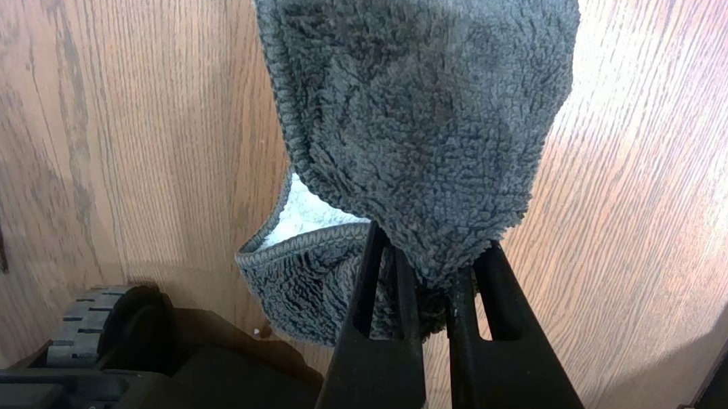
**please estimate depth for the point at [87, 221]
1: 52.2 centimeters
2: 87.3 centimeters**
1

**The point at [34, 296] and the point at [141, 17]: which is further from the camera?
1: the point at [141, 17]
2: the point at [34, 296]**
2

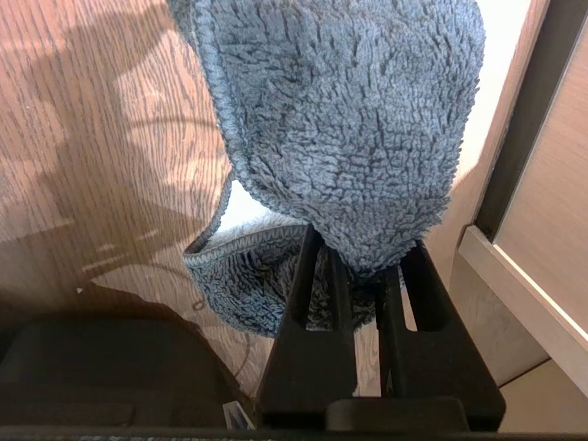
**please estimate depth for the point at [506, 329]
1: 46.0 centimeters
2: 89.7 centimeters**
2

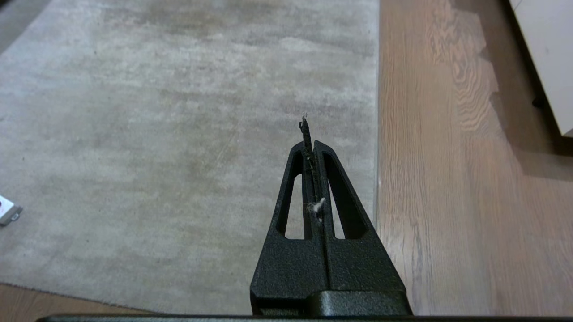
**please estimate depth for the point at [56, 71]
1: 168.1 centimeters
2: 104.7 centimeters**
2

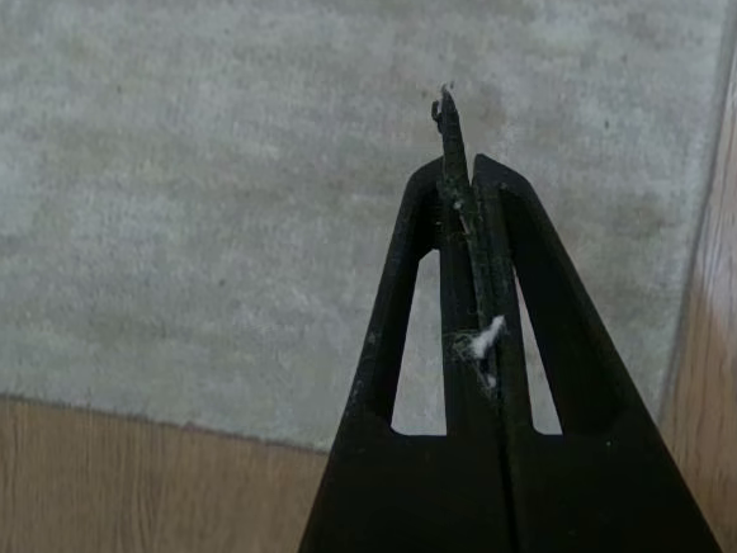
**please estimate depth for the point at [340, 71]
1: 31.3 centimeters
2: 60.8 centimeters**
2

